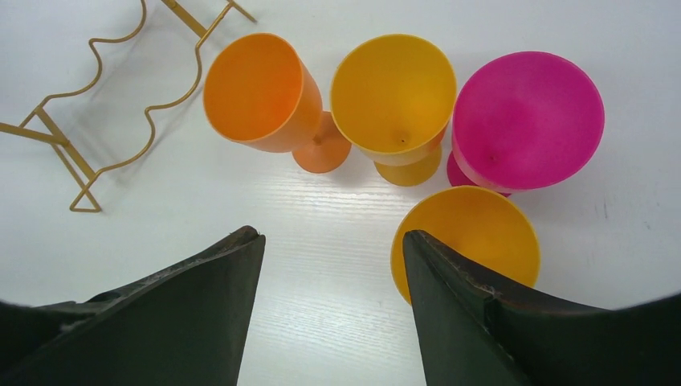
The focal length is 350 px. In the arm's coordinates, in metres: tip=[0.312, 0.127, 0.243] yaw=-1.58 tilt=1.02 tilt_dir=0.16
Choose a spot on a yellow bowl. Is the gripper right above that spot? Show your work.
Yellow bowl: at (466, 215)
Going straight down, the gripper lands at: (393, 234)
Error right in the image ≈ 0.064 m
Error up in the image ≈ 0.013 m
Image right, in the arm's axes = (cos(yaw), sin(yaw)) = (cos(-1.58), sin(-1.58)) = (-0.009, -1.000)
Image up, in the arm's axes = (-sin(yaw), cos(yaw)) = (1.000, -0.009)
Move = error right * image right + error up * image up = 0.064 * (-0.009, -1.000) + 0.013 * (1.000, -0.009) = (0.012, -0.064) m
New position = tip + move = (0.312, 0.127) + (0.012, -0.064) = (0.324, 0.063) m
Length of the move = sqrt(0.012^2 + (-0.064)^2) = 0.065 m
Lined up (within 0.02 m)? 0.065 >= 0.02, so no
